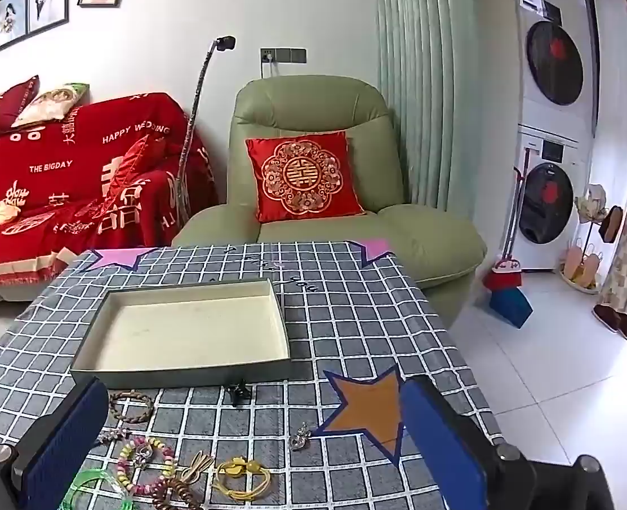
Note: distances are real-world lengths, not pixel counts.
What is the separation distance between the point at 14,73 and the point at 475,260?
2.75 m

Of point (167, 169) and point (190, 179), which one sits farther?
point (190, 179)

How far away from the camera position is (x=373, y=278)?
66.4 cm

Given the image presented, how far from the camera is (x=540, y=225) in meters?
1.77

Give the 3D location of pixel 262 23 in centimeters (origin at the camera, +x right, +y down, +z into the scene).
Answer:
(-22.3, -131.8, 163.6)

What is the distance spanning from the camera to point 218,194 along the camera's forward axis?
6.117 feet

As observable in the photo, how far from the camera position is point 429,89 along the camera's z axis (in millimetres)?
1268

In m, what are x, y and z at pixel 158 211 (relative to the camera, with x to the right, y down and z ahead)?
(-0.520, -0.155, 1.084)

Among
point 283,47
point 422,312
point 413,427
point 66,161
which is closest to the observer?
point 413,427

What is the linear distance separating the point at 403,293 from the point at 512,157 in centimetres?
114.4

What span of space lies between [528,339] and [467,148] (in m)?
0.93

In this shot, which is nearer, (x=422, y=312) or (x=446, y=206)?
(x=422, y=312)

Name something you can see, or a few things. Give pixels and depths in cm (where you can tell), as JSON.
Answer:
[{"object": "brown bead bracelet", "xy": [178, 499]}, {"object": "green bangle", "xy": [98, 504]}, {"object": "small silver charm", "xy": [299, 435], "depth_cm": 33.4}, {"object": "black clip", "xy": [237, 392], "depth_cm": 37.2}, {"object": "coloured bead bracelet", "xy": [144, 465]}, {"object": "yellow hair tie", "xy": [241, 476]}]

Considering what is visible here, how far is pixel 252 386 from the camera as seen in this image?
39.7cm

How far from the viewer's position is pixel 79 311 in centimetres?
50.8

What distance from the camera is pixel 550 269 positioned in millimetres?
1977

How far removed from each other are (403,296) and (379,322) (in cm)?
9.3

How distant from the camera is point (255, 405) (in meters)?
0.37
